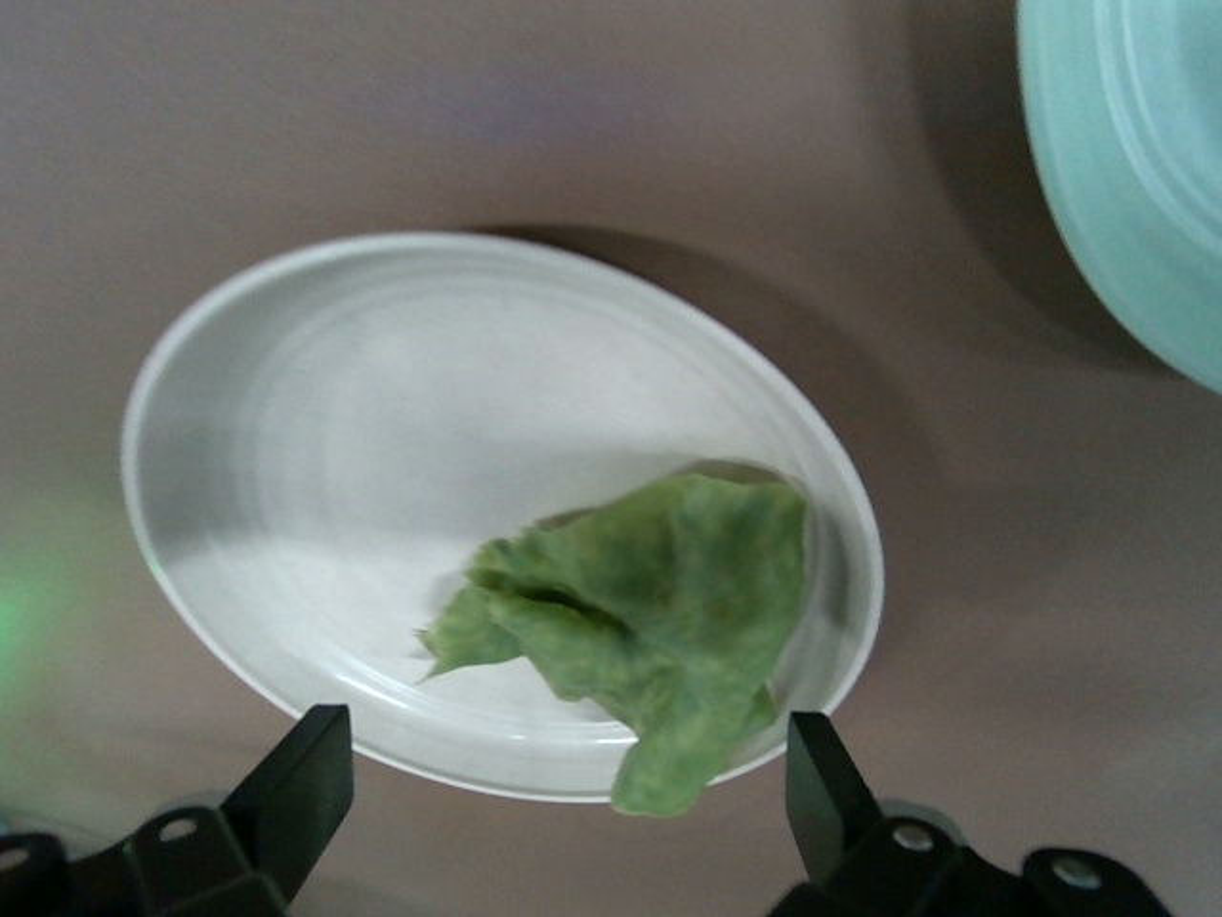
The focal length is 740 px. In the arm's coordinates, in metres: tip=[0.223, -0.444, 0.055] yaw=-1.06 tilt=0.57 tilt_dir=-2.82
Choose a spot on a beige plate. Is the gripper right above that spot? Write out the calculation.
Beige plate: pixel (346, 440)
Spot straight below the gripper: (595, 607)
Gap right in the image ≈ -0.068 m
Gap up in the image ≈ 0.036 m
Image right, in the arm's axes = (cos(yaw), sin(yaw)) = (cos(-1.06), sin(-1.06)) = (0.489, -0.872)
Image up, in the arm's axes = (-sin(yaw), cos(yaw)) = (0.872, 0.489)
Move = gap right × image right + gap up × image up = -0.068 × (0.489, -0.872) + 0.036 × (0.872, 0.489) = (-0.002, 0.077) m
Goal = tip + move = (0.223, -0.444) + (-0.002, 0.077) = (0.221, -0.367) m
Distance to move = √((-0.002)² + 0.077²) = 0.077 m
Lined up (within 0.02 m)? 0.077 ≥ 0.02, so no
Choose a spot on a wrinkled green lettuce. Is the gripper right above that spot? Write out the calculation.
Wrinkled green lettuce: pixel (650, 612)
Spot straight below the gripper: (595, 607)
Gap right in the image ≈ 0.015 m
Gap up in the image ≈ 0.003 m
Image right, in the arm's axes = (cos(yaw), sin(yaw)) = (cos(-1.06), sin(-1.06)) = (0.489, -0.872)
Image up, in the arm's axes = (-sin(yaw), cos(yaw)) = (0.872, 0.489)
Move = gap right × image right + gap up × image up = 0.015 × (0.489, -0.872) + 0.003 × (0.872, 0.489) = (0.010, -0.012) m
Goal = tip + move = (0.223, -0.444) + (0.010, -0.012) = (0.233, -0.456) m
Distance to move = √(0.010² + (-0.012)²) = 0.016 m
Lined up (within 0.02 m)? 0.016 < 0.02, so yes
